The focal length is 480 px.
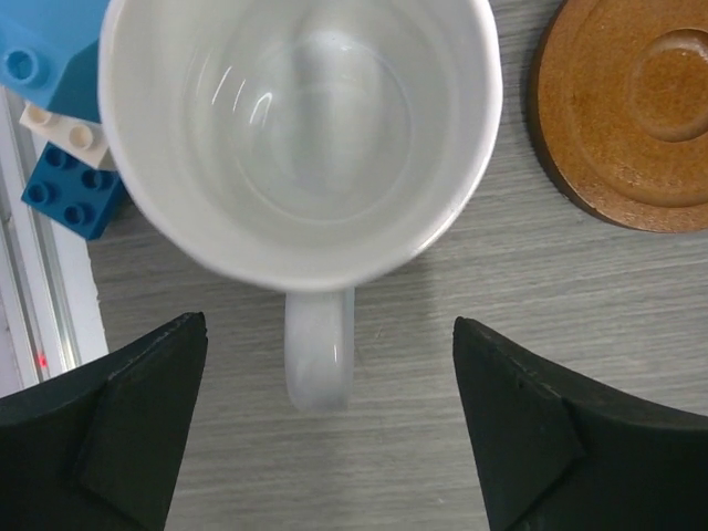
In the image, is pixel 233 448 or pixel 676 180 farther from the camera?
pixel 233 448

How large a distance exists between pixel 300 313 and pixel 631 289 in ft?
0.514

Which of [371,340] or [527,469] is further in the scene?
[371,340]

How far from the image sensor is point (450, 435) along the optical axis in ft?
0.711

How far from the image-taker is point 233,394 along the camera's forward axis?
0.706ft

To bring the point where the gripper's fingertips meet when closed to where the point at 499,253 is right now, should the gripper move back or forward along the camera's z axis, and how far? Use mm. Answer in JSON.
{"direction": "forward", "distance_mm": 55}

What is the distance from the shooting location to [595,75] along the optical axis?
0.600 ft

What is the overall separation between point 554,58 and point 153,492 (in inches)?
7.57

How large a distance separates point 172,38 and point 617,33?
159 millimetres

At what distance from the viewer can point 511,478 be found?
0.102 metres

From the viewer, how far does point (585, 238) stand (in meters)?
0.202

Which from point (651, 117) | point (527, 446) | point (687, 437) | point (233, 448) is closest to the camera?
point (687, 437)

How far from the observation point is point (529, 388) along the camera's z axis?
93 mm

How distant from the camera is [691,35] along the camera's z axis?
182 millimetres

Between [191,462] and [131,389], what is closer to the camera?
[131,389]

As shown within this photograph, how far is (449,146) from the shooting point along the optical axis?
0.115 m

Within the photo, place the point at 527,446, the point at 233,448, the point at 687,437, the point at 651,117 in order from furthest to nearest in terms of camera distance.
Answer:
the point at 233,448
the point at 651,117
the point at 527,446
the point at 687,437

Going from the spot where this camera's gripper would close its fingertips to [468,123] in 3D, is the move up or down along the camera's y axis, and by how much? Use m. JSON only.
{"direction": "up", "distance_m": 0.050}

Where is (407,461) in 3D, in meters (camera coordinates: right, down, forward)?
(0.024, 0.090, 0.219)

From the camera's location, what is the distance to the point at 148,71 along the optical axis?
0.360 ft

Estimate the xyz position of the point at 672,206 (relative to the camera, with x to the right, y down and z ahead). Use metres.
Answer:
(0.123, -0.023, 0.189)

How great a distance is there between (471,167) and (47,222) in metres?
0.190

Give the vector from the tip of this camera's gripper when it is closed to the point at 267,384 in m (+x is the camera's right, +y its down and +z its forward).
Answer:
(-0.031, 0.035, 0.065)

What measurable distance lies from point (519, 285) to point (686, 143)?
82 mm

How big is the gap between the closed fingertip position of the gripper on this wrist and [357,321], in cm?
6.1

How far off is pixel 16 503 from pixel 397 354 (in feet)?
0.537

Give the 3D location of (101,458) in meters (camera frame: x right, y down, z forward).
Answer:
(-0.045, 0.035, 0.083)
